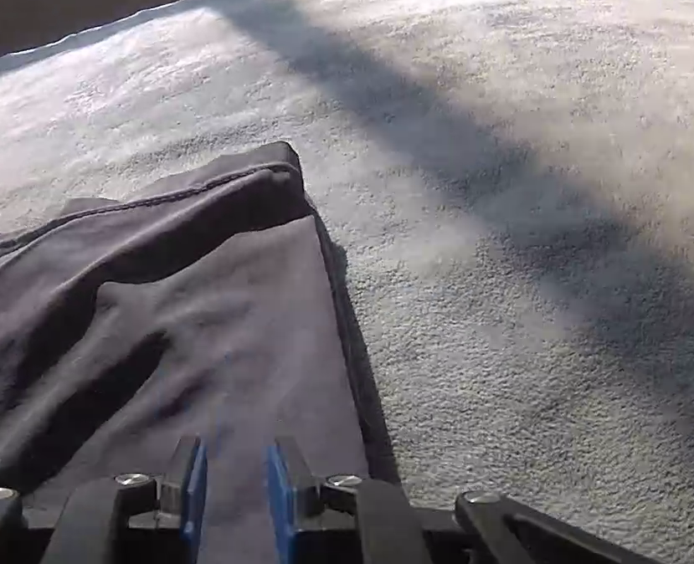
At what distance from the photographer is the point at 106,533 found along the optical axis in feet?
0.240

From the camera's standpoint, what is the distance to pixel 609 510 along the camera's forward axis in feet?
0.590

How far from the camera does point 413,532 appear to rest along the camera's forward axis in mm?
81

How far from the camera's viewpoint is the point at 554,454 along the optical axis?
0.201 meters

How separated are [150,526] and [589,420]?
17.0 centimetres

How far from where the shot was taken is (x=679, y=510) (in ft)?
0.570

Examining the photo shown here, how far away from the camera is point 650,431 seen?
20.0 centimetres

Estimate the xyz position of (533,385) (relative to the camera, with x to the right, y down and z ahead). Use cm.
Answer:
(7.1, 3.8, 22.6)

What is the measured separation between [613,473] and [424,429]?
0.070m

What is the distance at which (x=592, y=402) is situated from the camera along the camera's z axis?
21.4cm

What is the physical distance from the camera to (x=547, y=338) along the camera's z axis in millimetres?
242

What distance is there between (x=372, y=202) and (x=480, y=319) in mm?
106

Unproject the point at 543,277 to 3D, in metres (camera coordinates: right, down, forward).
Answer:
(0.088, -0.003, 0.269)

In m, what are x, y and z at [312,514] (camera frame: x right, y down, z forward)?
(-0.005, 0.037, 0.096)

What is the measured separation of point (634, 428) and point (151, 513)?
0.573 ft

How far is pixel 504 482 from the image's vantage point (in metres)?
0.197
